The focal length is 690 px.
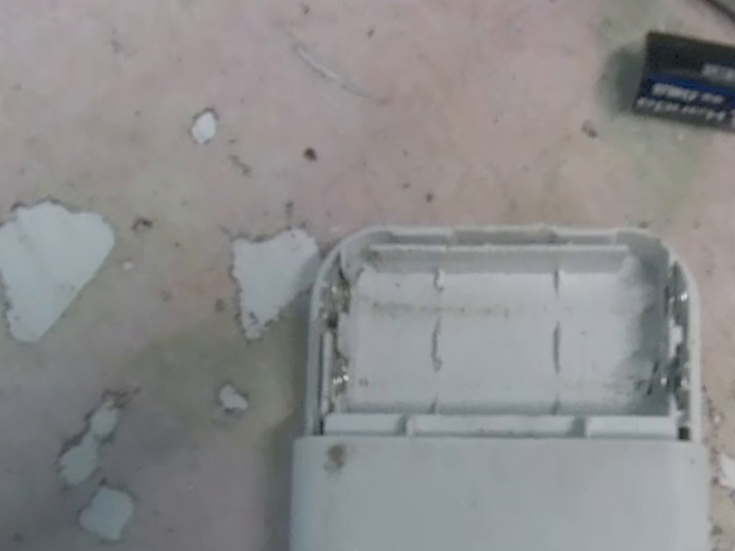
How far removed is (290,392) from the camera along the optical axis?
10.7 centimetres

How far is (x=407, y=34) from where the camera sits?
0.121 m

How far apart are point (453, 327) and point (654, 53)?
46mm

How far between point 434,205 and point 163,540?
0.204 ft

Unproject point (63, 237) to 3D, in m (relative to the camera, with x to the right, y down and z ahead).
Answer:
(-0.046, -0.004, 0.123)

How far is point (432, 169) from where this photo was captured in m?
0.113

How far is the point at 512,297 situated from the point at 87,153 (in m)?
0.071

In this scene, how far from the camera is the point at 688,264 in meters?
0.100

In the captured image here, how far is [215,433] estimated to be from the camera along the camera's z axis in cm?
10.8

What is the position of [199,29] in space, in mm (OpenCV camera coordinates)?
(-25, -34, 128)

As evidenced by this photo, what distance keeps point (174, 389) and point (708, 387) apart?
81mm

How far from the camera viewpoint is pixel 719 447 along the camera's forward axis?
9.1cm

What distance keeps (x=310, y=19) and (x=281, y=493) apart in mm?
70

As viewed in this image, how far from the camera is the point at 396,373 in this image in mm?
98

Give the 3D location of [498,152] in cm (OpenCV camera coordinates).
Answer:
(2.1, -1.7, 11.2)

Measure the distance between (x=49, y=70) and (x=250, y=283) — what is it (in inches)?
1.83

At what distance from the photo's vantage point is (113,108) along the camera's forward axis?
0.127 m

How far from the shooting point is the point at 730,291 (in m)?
0.098
